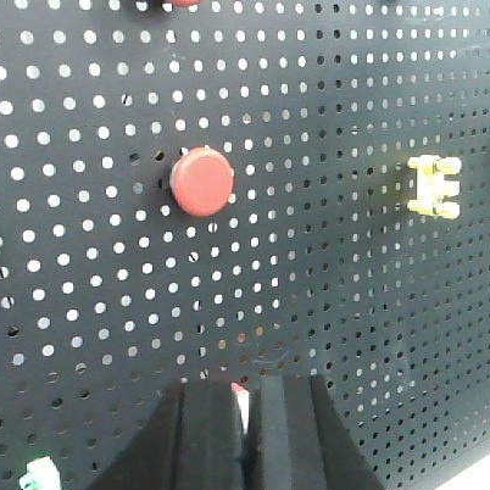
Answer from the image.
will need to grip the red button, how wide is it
38 mm
